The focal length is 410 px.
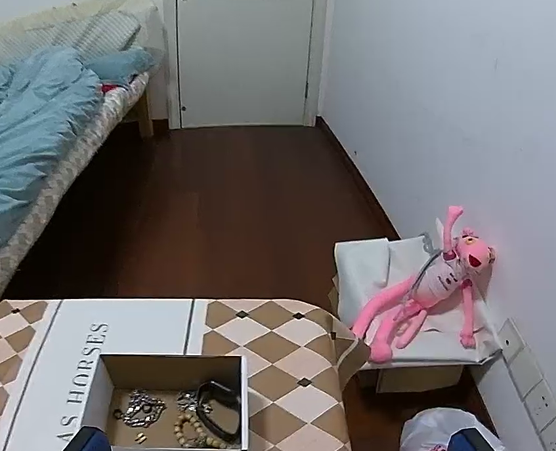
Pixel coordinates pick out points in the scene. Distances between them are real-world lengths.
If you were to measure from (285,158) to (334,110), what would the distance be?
42.2 centimetres

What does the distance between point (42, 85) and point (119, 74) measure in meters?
0.46

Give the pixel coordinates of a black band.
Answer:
(219, 409)

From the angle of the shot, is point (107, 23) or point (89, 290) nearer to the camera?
point (89, 290)

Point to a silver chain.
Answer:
[142,411]

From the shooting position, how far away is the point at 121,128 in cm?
246.3

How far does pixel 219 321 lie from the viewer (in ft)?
1.88

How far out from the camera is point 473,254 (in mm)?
844

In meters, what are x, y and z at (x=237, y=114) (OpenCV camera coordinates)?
(-0.259, -0.733, 2.569)

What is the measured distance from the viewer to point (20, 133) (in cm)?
94.3

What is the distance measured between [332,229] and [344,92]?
845 millimetres

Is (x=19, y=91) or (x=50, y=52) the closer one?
(x=19, y=91)

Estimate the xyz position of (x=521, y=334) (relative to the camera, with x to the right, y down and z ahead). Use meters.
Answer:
(0.534, 0.211, 0.747)

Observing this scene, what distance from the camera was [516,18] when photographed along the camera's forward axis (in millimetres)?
725

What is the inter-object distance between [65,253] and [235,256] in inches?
26.70

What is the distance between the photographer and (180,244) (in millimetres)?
1497

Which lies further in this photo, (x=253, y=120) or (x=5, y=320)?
(x=253, y=120)

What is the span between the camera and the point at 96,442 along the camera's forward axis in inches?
3.51

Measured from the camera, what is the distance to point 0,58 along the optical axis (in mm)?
1901
